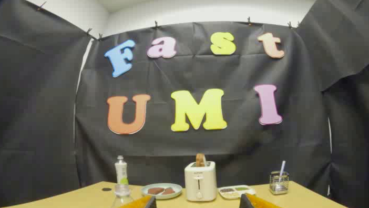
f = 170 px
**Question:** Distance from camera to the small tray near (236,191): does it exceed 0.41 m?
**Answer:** Yep.

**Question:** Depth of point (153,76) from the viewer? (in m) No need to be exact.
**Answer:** 1.16

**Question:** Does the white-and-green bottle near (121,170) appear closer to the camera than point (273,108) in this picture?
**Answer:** Yep.

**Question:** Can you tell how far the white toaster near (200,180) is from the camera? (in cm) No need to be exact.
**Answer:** 58

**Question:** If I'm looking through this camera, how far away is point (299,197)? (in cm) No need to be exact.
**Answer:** 43

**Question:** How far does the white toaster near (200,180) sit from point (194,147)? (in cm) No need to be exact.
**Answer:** 38

